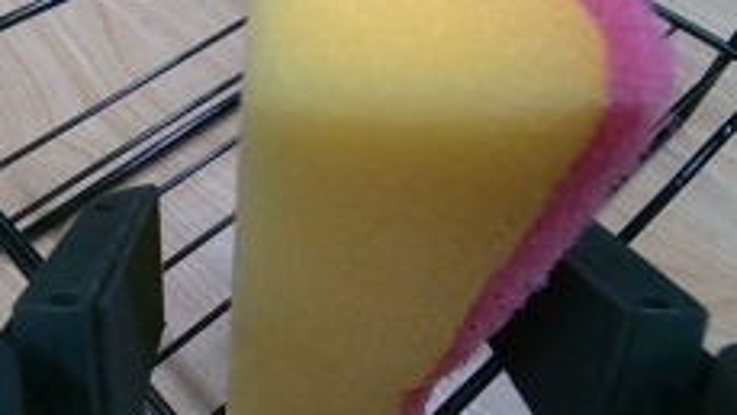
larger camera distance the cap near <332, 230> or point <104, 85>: Cap not visible
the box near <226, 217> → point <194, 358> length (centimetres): Not in the image
sponge pixel: <426, 136>
